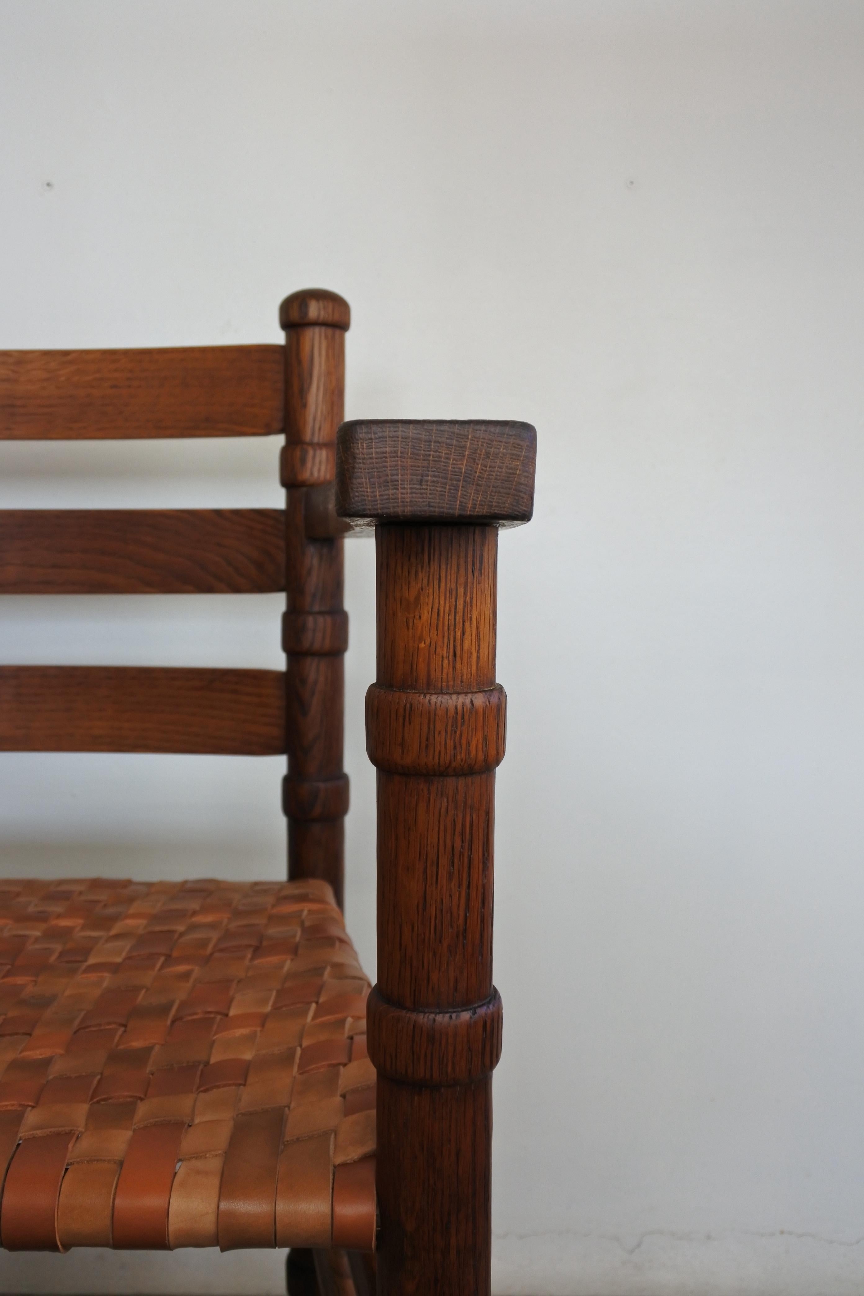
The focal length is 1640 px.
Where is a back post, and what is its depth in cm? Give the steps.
Position in the image: (315, 594)
Opposite edges: (315, 288), (341, 905)
Size in the image = √((341 - 315)² + (905 - 288)²) = 618 px
Actual size ≈ 42.0 cm
Depth = focal length · actual size / size in the image = 1640 · 42.0 / 618 = 111.5 cm
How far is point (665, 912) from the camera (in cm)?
151.7
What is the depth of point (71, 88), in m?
1.427
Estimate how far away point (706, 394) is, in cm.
145.5
